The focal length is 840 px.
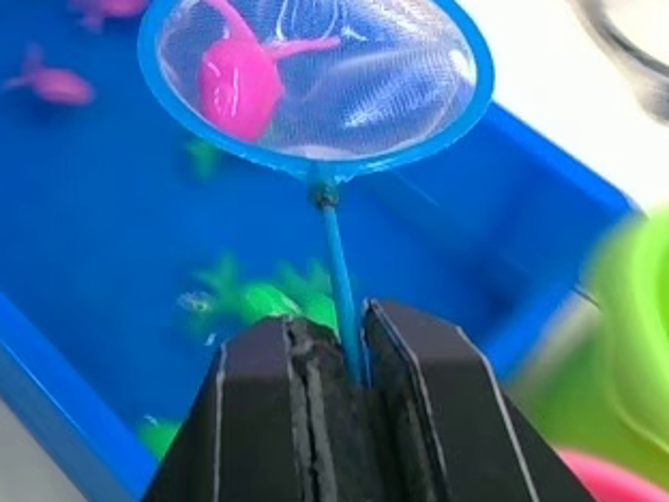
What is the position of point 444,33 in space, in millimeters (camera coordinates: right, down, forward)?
(24, -47, 186)

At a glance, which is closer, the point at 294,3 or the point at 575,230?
the point at 294,3

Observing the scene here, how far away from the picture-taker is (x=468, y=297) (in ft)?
1.063

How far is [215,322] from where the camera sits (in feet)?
0.945

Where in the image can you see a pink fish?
(234, 84)

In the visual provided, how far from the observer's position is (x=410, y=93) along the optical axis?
17.3 cm

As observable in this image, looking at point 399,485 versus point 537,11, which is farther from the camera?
point 537,11

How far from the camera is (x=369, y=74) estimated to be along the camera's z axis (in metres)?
0.176

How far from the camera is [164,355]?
11.13 inches

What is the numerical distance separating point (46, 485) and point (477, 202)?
180 millimetres

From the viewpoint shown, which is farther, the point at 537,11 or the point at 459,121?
the point at 537,11

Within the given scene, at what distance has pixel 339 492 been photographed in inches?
2.54

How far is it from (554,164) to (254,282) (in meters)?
0.110

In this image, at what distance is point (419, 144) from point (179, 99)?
4.8cm

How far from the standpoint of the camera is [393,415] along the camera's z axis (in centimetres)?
7.3

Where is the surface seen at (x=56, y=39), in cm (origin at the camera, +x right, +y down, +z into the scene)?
(-12.2, -9.3, 36.3)

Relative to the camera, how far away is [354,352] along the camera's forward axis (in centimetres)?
8.8
